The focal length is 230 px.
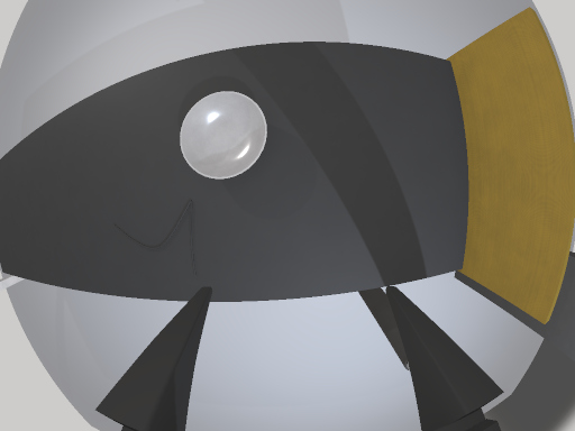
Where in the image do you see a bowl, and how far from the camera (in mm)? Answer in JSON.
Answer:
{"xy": [222, 135], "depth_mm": 379}

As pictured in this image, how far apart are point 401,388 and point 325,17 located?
10.164 ft

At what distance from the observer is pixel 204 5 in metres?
1.009

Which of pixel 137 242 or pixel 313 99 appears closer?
pixel 313 99

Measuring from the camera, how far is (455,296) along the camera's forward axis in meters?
1.368

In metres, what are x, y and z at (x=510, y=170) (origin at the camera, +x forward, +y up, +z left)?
(0.270, 0.085, -0.416)

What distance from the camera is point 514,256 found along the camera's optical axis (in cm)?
26.8

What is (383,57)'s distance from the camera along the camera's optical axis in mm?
358

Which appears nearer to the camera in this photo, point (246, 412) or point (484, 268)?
point (484, 268)

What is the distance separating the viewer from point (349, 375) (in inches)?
57.47

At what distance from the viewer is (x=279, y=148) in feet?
1.274

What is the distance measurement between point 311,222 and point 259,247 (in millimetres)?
106

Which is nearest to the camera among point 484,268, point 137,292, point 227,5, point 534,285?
point 534,285

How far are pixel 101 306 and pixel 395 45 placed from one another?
2.990 metres

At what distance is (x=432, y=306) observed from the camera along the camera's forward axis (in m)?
1.373

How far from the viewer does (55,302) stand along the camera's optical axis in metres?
1.364

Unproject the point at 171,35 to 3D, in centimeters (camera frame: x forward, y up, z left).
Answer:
(104.4, 122.0, 78.7)

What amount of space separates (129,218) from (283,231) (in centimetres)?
33.2
